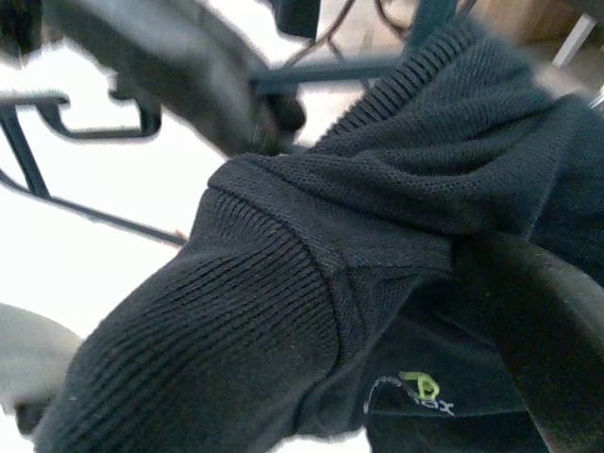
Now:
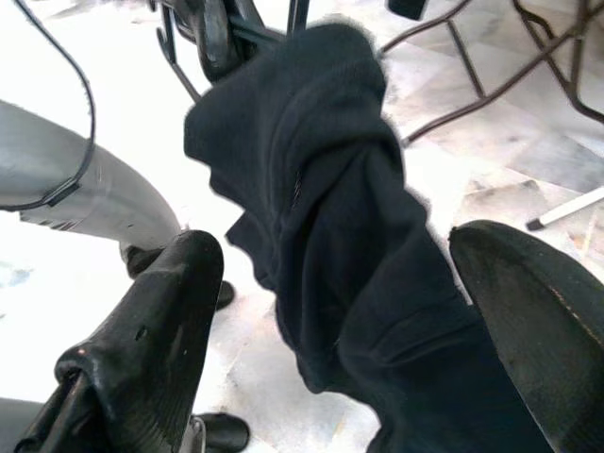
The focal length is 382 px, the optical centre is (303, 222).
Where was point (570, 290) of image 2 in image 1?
on the gripper
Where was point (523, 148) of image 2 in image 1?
hidden
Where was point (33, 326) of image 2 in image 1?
out of view
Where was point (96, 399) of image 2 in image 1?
on the gripper
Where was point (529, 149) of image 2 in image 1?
hidden
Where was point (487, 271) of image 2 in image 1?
on the gripper
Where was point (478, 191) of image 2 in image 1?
hidden
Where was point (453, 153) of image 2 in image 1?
hidden
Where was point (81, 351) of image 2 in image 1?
on the gripper
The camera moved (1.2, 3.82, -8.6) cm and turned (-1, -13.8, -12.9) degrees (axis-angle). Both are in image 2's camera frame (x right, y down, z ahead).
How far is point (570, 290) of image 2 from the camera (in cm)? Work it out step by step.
Same point in image 1: it moves with the camera, so can't triangulate
Depth ≈ 6.6 cm
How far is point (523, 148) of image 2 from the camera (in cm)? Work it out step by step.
Same point in image 1: hidden, so can't triangulate
Depth ≈ 100.6 cm
